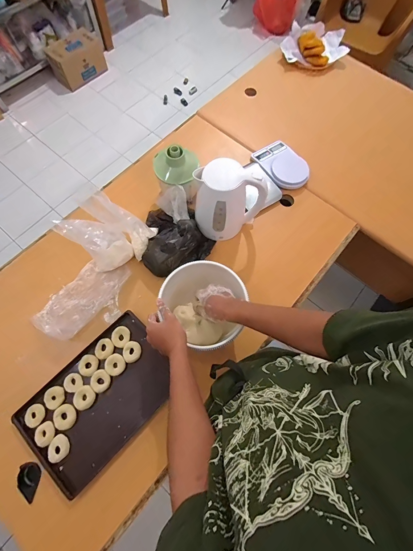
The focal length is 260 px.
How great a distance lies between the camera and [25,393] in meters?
0.66

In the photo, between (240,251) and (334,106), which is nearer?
(240,251)

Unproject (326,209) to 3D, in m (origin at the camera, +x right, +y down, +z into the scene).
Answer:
(0.381, -0.208, 0.831)

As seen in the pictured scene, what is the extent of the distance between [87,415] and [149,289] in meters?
0.35

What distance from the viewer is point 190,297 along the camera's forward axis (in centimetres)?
69.9

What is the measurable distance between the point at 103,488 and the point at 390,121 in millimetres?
1512

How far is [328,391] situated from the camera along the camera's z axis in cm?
32.2

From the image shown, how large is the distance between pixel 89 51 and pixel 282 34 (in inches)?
57.02

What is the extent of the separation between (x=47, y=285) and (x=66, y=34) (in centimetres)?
202.5

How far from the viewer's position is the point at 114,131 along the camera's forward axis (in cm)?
194.4

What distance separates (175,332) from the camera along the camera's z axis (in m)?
0.55

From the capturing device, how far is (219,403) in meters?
0.48

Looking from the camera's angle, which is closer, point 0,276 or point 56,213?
point 0,276

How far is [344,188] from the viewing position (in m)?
1.15

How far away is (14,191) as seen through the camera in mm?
1642

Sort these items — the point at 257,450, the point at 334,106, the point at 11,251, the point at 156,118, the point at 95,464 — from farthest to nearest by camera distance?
the point at 156,118 → the point at 11,251 → the point at 334,106 → the point at 95,464 → the point at 257,450

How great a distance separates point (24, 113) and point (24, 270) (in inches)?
69.07

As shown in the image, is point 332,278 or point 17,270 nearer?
point 17,270

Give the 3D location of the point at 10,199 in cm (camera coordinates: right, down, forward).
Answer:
(-122.1, -47.3, 162.9)

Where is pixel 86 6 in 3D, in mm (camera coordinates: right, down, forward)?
(-807, -1804, 1754)

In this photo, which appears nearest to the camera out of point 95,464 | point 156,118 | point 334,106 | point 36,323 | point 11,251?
point 95,464

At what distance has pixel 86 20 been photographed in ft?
5.92

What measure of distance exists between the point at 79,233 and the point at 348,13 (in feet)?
7.53
